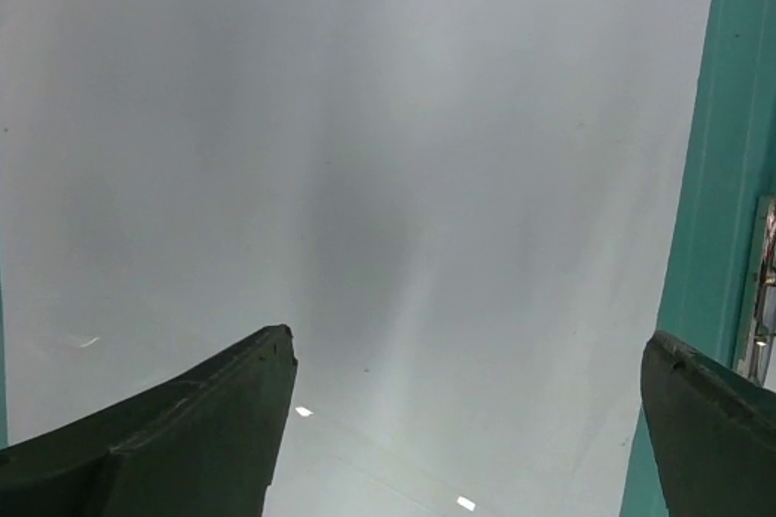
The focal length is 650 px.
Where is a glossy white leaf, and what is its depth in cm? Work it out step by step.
Pixel: (342, 130)
Opposite edges: (0, 264), (666, 264)
Size in pixels = 666 - 0 = 666 px
Physical size ≈ 21.7 cm
Depth = focal length · physical size / size in pixels = 650 · 21.7 / 666 = 21.2 cm
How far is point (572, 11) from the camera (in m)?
0.22
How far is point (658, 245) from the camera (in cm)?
24.3
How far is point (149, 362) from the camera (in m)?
0.20
